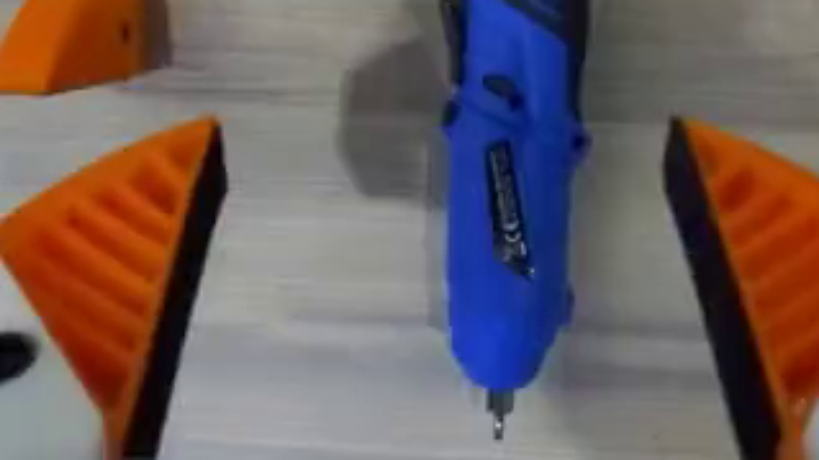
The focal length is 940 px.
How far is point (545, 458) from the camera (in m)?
0.395
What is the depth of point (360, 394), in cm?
39.5
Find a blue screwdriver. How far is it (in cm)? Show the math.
Pixel: (519, 3)
Edges: (448, 142), (586, 142)
Span in the image = 586 - 448 = 138 px
True span ≈ 5.2 cm
Distance from the camera = focal length * true span / span in the image = 940 * 5.2 / 138 = 35.4 cm
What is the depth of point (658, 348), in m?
0.388
